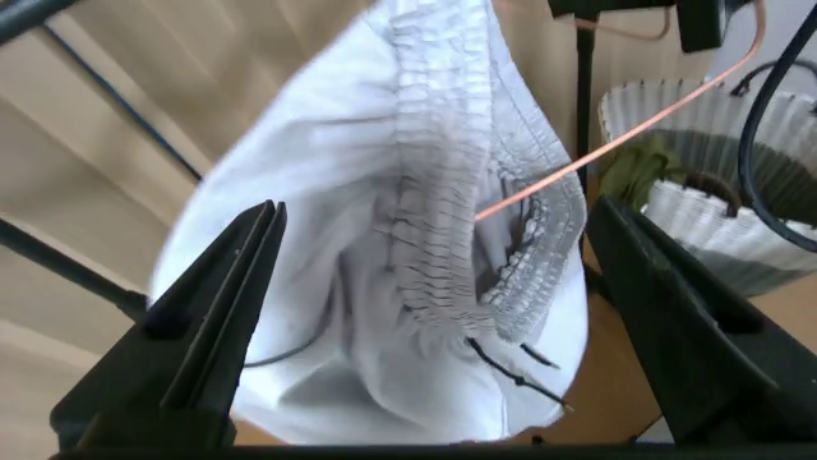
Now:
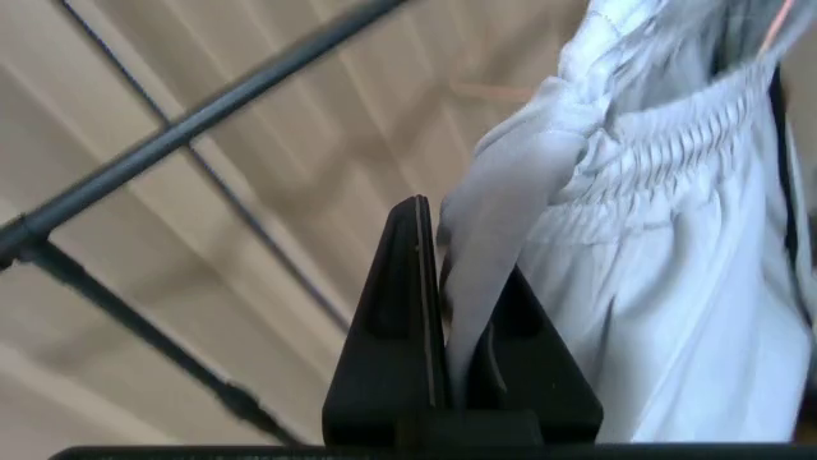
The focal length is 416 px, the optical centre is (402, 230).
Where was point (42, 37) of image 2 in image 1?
out of view
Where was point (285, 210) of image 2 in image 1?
[181, 110]
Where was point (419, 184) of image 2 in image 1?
hidden
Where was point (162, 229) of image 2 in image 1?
[31, 128]
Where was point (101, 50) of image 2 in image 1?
out of view
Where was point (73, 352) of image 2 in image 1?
out of view
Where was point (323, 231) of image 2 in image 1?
[229, 135]
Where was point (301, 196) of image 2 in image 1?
[200, 95]
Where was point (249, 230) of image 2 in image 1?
[141, 132]
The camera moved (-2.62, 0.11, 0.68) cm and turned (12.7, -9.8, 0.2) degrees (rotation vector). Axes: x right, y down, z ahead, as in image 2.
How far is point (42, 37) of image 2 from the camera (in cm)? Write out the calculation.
Same point in image 1: out of view, so can't triangulate
Depth by eye ≈ 49.6 cm
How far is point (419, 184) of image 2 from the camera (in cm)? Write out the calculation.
Same point in image 1: hidden, so can't triangulate
Depth by eye ≈ 82.2 cm
